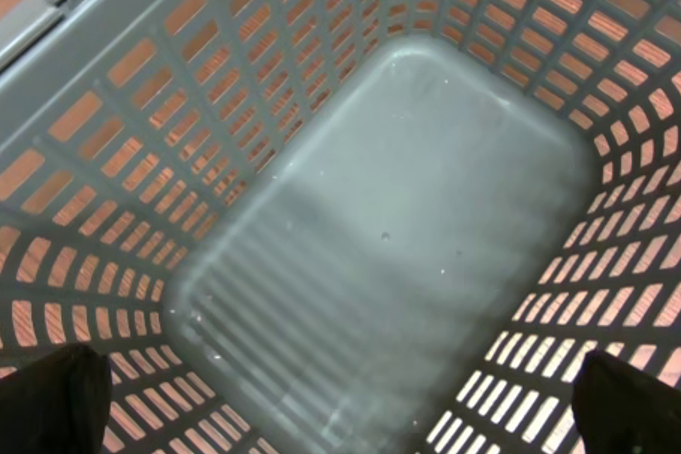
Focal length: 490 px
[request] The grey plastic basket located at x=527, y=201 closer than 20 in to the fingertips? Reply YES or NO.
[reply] YES
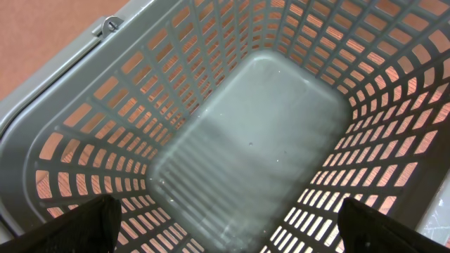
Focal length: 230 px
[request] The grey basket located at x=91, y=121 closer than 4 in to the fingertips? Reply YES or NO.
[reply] NO
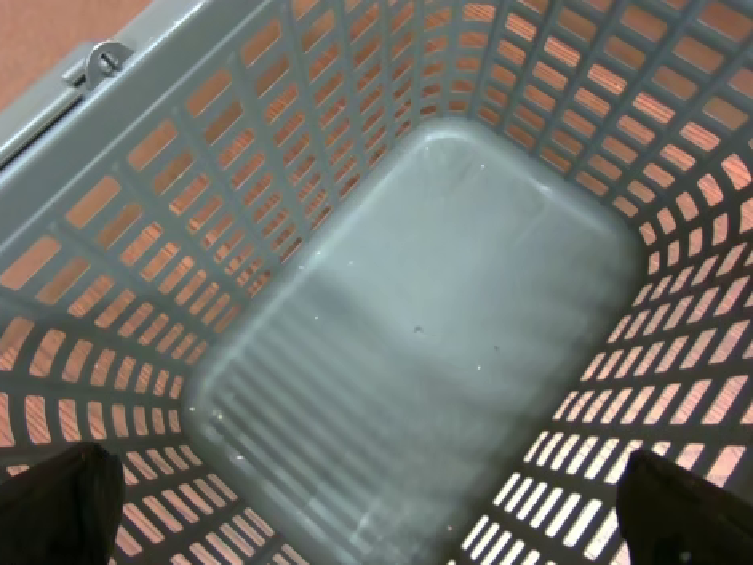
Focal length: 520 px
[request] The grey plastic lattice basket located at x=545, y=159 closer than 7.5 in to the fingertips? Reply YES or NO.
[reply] NO
